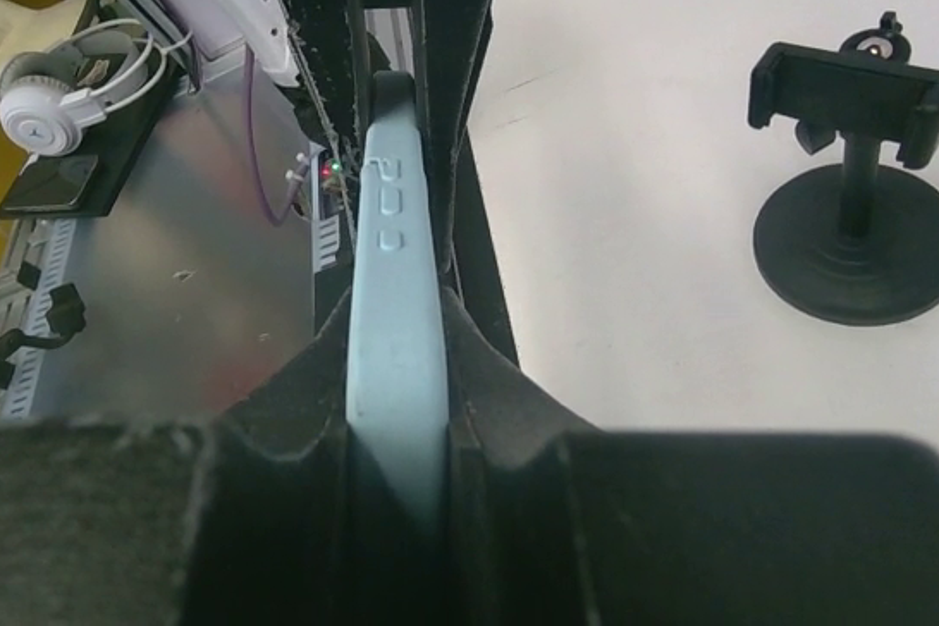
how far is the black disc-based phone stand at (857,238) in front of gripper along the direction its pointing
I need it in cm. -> 16.9 cm
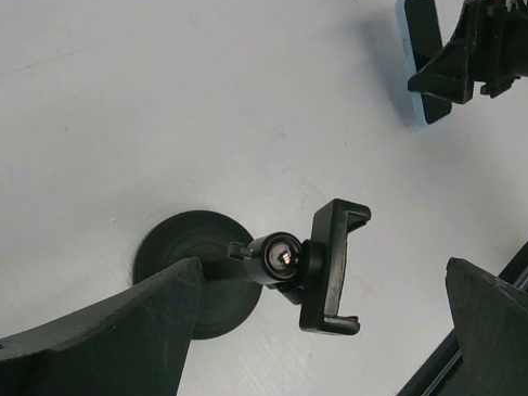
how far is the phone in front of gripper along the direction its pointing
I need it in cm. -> 40.6 cm
